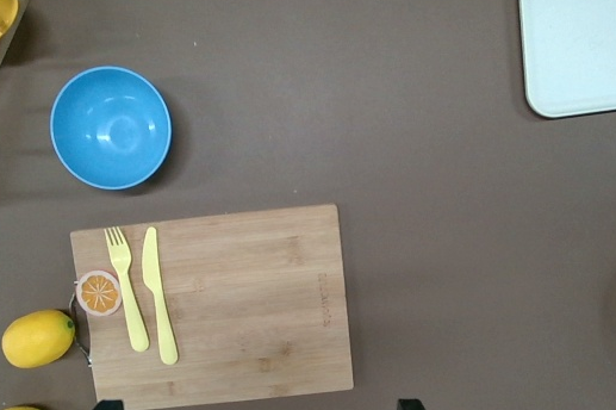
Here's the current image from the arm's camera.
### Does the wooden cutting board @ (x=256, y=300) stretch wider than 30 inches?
No

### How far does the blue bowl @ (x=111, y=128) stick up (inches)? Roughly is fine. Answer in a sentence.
Its top is 2 inches up.

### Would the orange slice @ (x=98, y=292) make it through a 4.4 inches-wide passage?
Yes

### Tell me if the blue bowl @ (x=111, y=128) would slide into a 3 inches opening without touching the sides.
No

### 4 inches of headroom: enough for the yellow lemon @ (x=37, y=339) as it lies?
Yes

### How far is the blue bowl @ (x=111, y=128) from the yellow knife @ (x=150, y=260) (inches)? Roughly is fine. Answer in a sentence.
I'd say 7 inches.

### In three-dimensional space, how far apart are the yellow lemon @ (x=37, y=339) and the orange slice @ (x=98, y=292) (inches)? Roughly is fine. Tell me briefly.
Approximately 3 inches.

